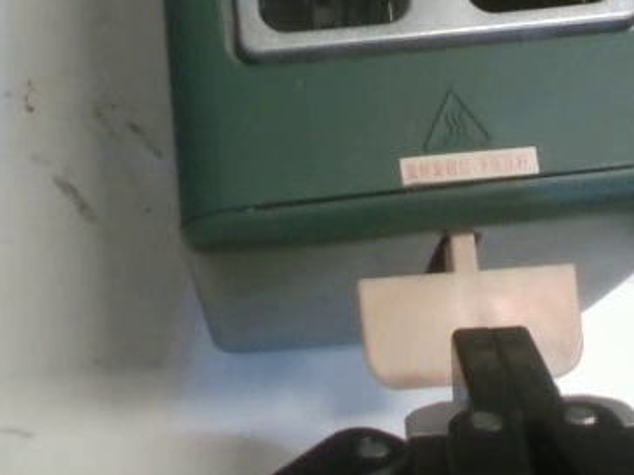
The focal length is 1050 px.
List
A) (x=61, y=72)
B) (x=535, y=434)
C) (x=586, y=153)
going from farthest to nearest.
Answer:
(x=61, y=72)
(x=586, y=153)
(x=535, y=434)

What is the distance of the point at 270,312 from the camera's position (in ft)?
0.97

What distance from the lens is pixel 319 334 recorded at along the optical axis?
343 mm

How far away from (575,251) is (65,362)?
0.614 ft

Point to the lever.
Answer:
(471, 319)

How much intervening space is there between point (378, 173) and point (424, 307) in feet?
0.11

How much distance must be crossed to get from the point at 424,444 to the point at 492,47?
0.12 metres

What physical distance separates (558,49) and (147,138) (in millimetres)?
196

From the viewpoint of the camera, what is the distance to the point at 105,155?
0.39 metres

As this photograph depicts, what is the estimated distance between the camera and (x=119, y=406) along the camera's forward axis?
365 mm

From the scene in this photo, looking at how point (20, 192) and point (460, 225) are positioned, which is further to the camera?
point (20, 192)

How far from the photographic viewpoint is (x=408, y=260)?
25.4 cm

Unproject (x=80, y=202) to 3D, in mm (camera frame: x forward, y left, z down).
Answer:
(385, 86, -13)

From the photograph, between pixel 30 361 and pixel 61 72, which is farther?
pixel 61 72

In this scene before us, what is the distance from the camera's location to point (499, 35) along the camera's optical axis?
0.777 ft

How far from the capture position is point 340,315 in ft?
1.03

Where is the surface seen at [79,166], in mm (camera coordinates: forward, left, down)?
(389, 88, -26)

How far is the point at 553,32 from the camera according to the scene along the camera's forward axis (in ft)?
0.78
